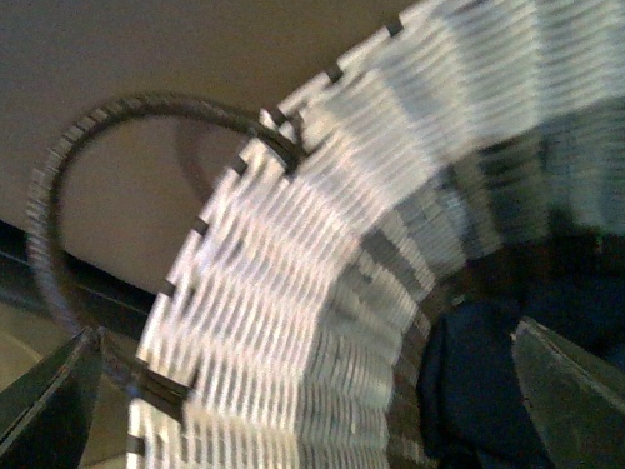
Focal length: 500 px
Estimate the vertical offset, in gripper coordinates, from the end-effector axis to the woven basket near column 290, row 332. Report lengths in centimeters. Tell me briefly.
Move 13.8 centimetres down.
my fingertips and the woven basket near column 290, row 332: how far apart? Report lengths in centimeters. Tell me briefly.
Approximately 20.6 centimetres.
